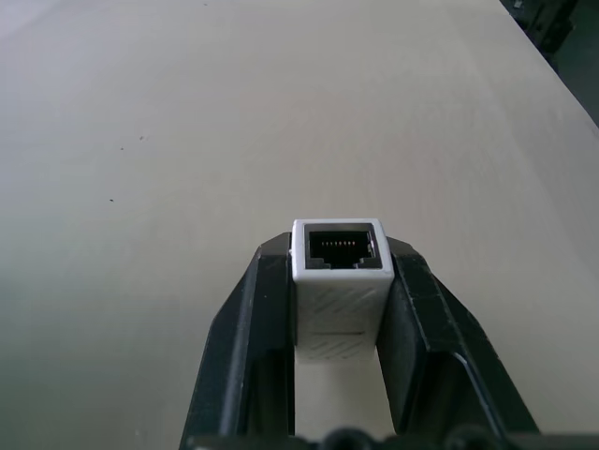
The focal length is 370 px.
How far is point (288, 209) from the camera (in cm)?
13.1
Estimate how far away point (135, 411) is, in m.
0.09
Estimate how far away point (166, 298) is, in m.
0.11
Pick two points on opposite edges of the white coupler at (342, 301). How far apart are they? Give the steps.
True size: about 3.4 cm
Opposite edges: (341, 218), (344, 361)
Size in the image = sqrt((344 - 341)^2 + (361 - 218)^2) = 143 px
